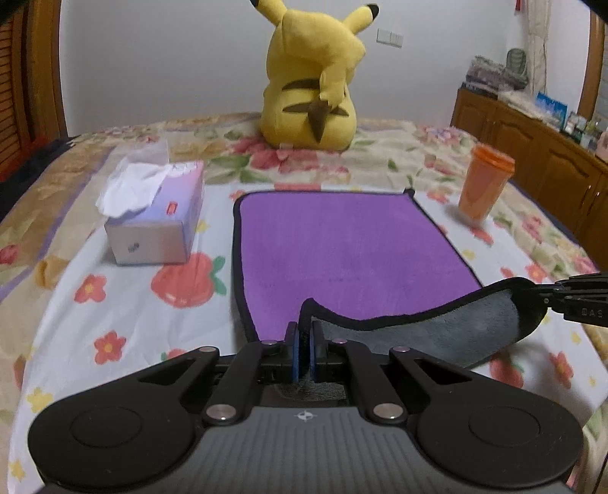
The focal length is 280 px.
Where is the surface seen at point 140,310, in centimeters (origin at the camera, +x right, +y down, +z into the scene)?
(-15.6, 4.5, 22.9)

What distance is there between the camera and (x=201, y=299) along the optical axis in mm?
251

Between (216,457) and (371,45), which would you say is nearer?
(216,457)

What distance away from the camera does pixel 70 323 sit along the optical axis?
0.642ft

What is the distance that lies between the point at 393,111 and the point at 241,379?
190.3cm

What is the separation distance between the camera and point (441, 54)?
4.257ft

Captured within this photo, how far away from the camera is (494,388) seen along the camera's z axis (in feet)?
0.199

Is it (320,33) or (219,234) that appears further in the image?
(320,33)

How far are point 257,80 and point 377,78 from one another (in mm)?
715

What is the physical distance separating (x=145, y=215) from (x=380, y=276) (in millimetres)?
254

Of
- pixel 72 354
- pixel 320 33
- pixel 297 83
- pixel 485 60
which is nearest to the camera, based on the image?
pixel 72 354

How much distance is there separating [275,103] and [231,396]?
0.652 m

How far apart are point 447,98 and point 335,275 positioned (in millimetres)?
1932

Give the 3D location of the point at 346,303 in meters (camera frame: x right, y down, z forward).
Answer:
(0.037, 0.039, 0.265)

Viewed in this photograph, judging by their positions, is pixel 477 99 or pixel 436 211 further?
pixel 477 99

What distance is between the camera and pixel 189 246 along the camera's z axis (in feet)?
0.944

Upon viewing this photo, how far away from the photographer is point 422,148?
77.9cm

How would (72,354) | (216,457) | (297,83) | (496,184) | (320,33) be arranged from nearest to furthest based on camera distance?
(216,457) → (72,354) → (496,184) → (320,33) → (297,83)

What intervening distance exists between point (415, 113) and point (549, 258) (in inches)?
61.61

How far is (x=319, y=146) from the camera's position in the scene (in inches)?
23.76

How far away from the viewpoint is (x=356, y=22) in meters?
0.537

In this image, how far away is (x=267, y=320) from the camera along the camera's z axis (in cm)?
24.0

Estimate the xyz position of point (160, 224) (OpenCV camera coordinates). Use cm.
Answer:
(-14.3, -3.7, 24.8)
